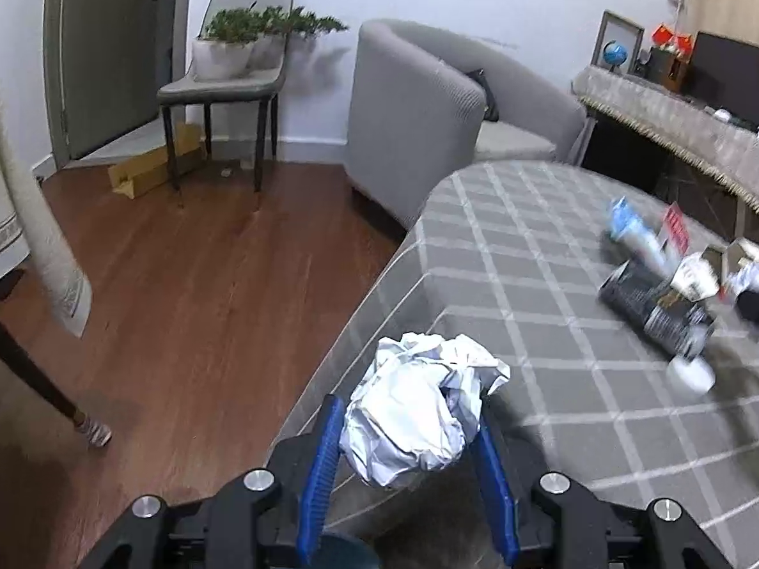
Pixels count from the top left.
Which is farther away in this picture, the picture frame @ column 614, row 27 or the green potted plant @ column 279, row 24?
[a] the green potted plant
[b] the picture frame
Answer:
[b] the picture frame
